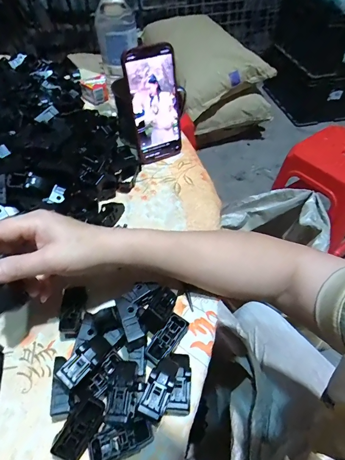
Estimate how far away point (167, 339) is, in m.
0.285
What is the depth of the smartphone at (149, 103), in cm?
44.3
